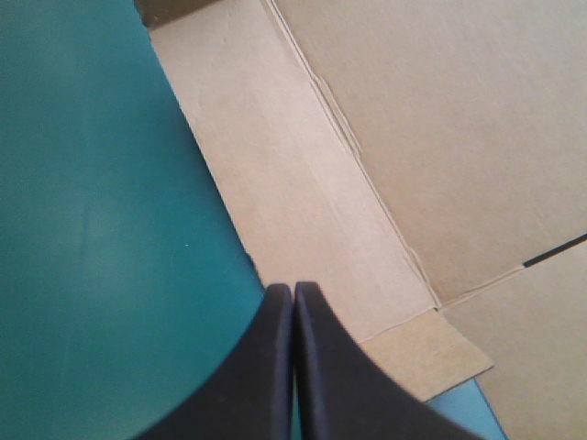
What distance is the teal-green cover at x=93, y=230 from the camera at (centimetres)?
36.2cm.
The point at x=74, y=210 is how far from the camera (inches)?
14.7in.
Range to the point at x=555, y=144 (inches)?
13.5in.
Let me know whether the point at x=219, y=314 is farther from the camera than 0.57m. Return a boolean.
False
